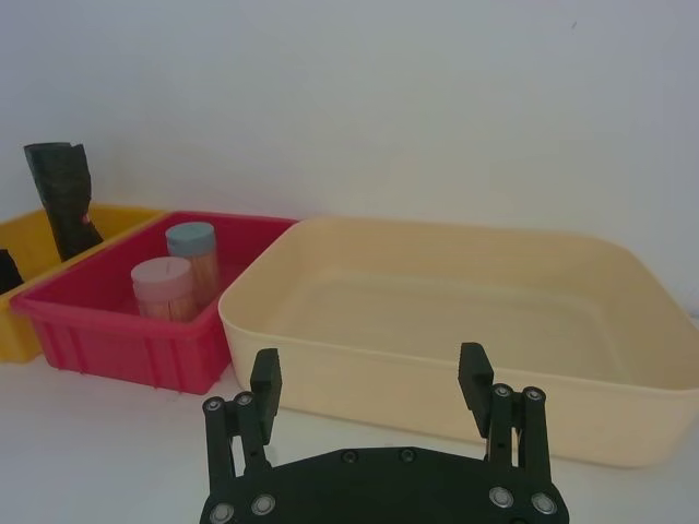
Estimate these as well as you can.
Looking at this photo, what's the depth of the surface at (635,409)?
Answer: 10.0 inches
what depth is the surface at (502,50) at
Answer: 16.3 inches
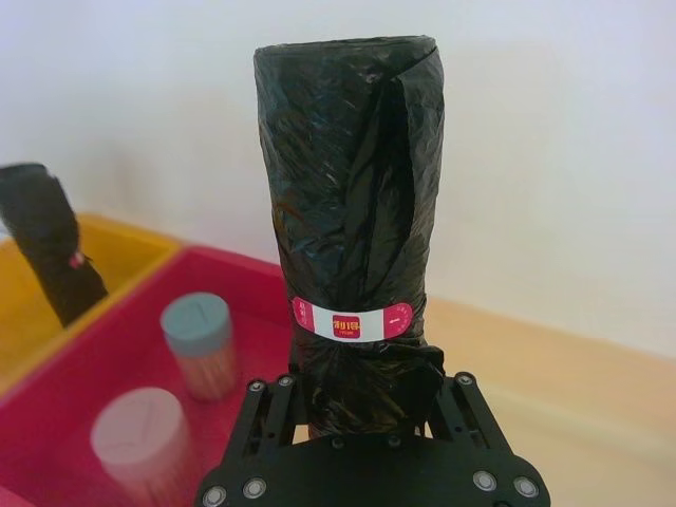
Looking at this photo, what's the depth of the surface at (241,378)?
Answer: 14.4 inches
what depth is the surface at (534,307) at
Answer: 12.5 inches
